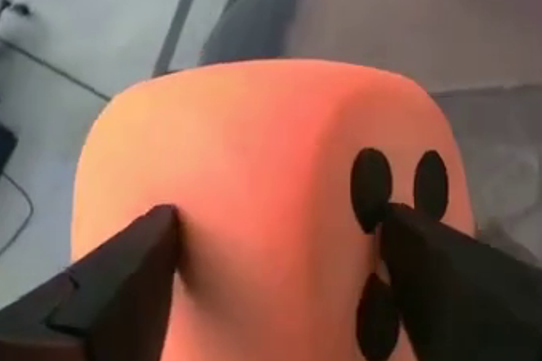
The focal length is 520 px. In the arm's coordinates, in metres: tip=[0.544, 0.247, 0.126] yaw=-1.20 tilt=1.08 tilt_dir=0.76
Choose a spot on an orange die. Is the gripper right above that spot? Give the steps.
Orange die: at (255, 222)
Where the gripper would land: (274, 221)
Gap right in the picture ~ 0.007 m (as if seen from straight overhead; perspective puts the point's pixel left of the landing spot)
Gap up in the picture ~ -0.008 m
Picture right, in the arm's axes = (cos(yaw), sin(yaw)) = (cos(-1.20), sin(-1.20)) = (0.362, -0.932)
Picture up, in the arm's axes = (-sin(yaw), cos(yaw)) = (0.932, 0.362)
Move = gap right * picture right + gap up * picture up = 0.007 * (0.362, -0.932) + (-0.008) * (0.932, 0.362) = (-0.005, -0.009) m
Target = tip + move = (0.544, 0.247) + (-0.005, -0.009) = (0.539, 0.238) m
Length of the move = sqrt((-0.005)**2 + (-0.009)**2) = 0.010 m
Lined up (within 0.02 m)? 0.010 < 0.02, so yes
